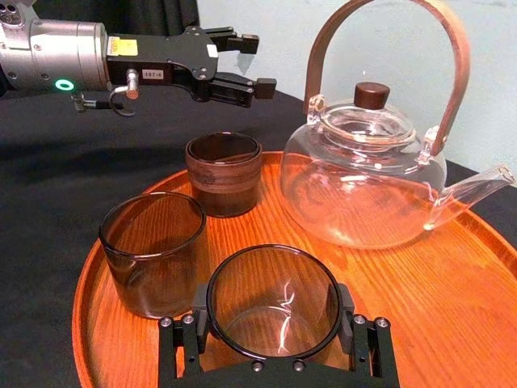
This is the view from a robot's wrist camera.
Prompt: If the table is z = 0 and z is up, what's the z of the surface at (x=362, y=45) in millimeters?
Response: 113

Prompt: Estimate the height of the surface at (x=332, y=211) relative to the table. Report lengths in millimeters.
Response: 40

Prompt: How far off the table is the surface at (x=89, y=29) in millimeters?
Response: 156

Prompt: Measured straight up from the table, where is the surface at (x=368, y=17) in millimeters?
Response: 151

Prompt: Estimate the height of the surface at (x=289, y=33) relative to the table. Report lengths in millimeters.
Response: 111

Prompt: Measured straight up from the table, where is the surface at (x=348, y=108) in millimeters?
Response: 103

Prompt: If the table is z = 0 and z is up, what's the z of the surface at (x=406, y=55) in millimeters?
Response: 110

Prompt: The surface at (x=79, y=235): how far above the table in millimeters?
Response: 0

